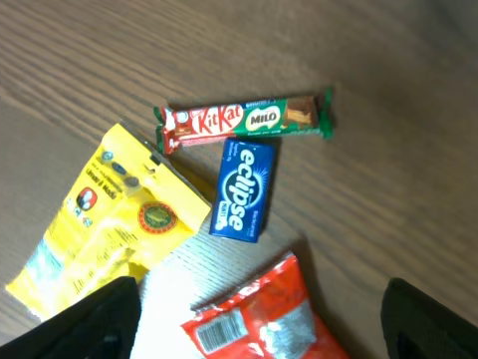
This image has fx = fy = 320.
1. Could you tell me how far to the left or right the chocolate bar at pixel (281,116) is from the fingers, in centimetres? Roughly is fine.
The left/right gap between the gripper fingers and the chocolate bar at pixel (281,116) measures 2 cm right.
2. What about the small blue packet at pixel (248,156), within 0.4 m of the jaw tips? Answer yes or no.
yes
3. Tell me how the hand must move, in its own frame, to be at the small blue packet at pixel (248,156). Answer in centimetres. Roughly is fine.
In the end effector's own frame, reaching the small blue packet at pixel (248,156) takes a move of 1 cm left, 2 cm down and 16 cm forward.
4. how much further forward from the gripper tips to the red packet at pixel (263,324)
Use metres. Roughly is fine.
Counting only the direction the gripper points, the red packet at pixel (263,324) is ahead of the jaw tips by 0.10 m.
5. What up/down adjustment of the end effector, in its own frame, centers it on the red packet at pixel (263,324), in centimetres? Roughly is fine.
The up/down move of the end effector in its own frame that lines it up with the red packet at pixel (263,324) is 13 cm down.
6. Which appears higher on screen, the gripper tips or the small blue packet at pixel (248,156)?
The small blue packet at pixel (248,156) is higher in the shot.
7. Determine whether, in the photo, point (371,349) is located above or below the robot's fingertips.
Point (371,349) appears below the robot's fingertips in the photo.
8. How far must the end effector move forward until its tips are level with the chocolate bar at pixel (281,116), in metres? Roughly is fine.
Only counting the approach direction, the chocolate bar at pixel (281,116) is forward of the fingertip plane by 0.17 m.
